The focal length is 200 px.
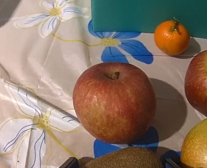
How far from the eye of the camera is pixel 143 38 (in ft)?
0.778

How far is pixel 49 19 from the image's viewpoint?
0.851ft

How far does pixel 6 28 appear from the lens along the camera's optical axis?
257 millimetres

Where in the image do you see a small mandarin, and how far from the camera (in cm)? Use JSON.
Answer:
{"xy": [172, 37], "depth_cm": 19.7}

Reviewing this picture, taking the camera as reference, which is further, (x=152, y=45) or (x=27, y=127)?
(x=152, y=45)

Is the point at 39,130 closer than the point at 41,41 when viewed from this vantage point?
Yes

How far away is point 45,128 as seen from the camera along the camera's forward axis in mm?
173

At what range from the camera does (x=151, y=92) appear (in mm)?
139

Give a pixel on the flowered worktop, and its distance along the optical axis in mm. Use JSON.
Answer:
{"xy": [14, 88], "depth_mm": 194}

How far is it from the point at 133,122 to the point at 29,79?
131 millimetres

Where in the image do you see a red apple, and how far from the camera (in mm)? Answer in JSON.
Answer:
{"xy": [114, 102], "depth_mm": 126}

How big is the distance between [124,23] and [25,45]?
126 millimetres

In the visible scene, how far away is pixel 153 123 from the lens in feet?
0.576

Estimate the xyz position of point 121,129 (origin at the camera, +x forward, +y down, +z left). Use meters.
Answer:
(0.127, 0.030, -0.012)

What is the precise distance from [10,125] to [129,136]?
11.8 centimetres

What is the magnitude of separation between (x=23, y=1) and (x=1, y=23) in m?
0.059

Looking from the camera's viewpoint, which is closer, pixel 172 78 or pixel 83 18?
pixel 172 78

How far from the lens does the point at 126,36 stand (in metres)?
0.238

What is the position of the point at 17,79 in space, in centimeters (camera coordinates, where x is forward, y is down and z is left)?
(20.4, -0.7, 9.6)

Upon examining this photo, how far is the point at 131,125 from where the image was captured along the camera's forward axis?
126 mm
